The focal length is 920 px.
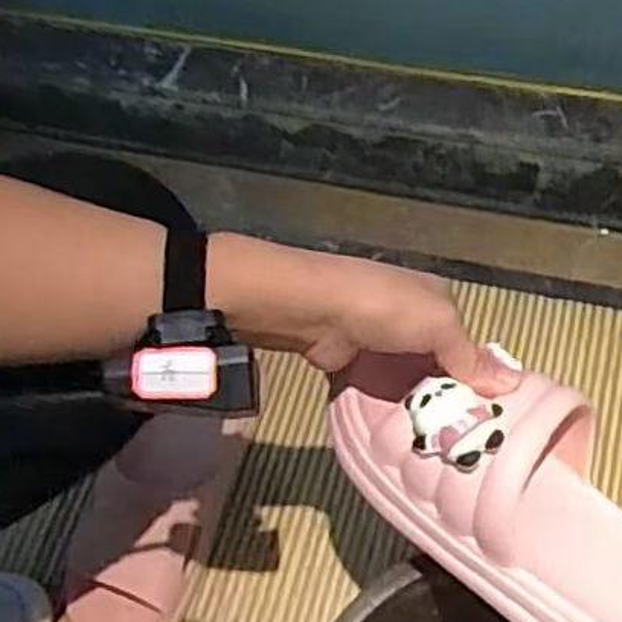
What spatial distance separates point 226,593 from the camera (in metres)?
0.71

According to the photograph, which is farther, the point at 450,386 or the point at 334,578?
the point at 334,578

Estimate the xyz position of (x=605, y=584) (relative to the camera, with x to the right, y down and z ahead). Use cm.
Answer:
(15.6, 14.5, 47.4)

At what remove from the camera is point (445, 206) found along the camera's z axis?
89.1 centimetres

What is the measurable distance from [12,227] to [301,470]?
38.7 centimetres

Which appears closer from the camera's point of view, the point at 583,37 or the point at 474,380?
the point at 474,380

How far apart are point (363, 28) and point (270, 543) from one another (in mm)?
491

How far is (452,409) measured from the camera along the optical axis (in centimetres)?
45.9

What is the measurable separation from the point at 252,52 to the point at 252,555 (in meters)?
0.46

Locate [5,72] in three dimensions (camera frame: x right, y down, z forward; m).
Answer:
(-0.296, -0.232, 0.927)

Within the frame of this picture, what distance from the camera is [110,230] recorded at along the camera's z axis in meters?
0.44

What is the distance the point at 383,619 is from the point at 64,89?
60.5 cm

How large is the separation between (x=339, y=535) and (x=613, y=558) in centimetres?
28.8

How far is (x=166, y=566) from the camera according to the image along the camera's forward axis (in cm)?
69.2

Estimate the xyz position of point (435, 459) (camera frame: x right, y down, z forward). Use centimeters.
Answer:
(6.3, 7.5, 46.2)

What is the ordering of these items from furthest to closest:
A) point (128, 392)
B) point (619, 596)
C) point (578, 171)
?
point (578, 171) > point (619, 596) > point (128, 392)

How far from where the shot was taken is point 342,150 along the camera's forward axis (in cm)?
86.8

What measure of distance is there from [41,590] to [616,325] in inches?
20.28

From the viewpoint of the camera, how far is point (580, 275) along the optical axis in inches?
32.87

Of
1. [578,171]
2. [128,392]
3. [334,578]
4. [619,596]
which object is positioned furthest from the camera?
[578,171]

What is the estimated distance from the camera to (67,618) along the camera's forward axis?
71.1cm

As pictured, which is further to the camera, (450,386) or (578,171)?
(578,171)

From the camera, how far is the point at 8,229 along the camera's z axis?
0.43 m
